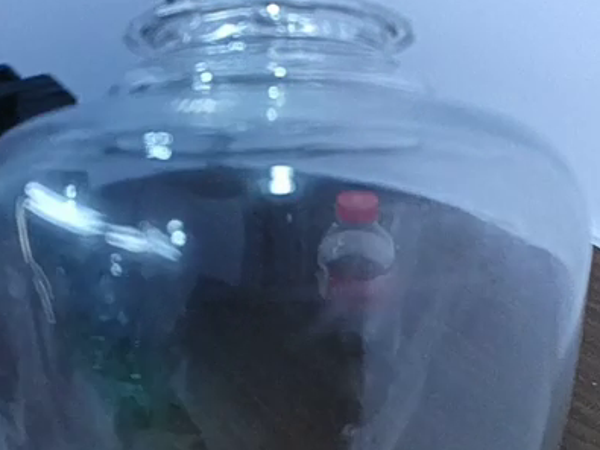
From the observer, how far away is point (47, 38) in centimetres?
68.9

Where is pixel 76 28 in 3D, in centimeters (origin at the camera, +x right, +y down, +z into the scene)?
(-34.6, -31.3, 71.8)

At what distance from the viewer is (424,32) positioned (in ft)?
1.916

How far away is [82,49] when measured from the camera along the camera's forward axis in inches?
29.18

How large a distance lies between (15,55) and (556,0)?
71.9 centimetres

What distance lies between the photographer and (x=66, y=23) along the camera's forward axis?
2.302 ft

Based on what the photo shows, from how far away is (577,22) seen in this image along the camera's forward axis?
17.40 inches

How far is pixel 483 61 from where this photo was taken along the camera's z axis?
0.546 meters

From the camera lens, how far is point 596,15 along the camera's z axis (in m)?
0.425

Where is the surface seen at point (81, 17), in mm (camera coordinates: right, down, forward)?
(-338, -329, 715)

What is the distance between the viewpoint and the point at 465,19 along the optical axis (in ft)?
1.760

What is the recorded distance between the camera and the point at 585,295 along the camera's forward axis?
0.459m

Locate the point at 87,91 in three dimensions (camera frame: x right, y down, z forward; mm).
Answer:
(-349, -222, 784)
